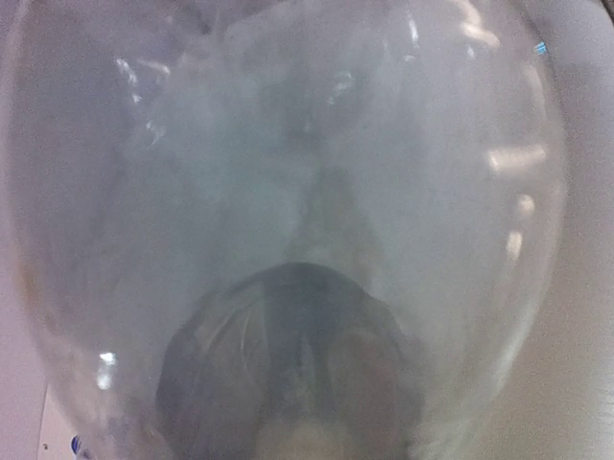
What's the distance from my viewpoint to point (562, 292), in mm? Approx. 126 mm.
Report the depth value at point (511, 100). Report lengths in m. Approx. 0.180 m.
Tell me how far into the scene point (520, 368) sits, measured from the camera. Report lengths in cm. Approx. 12.5 cm.
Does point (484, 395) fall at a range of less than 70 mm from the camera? No.
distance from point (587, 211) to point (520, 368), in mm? Approx. 91 mm.
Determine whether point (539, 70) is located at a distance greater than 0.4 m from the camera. No.
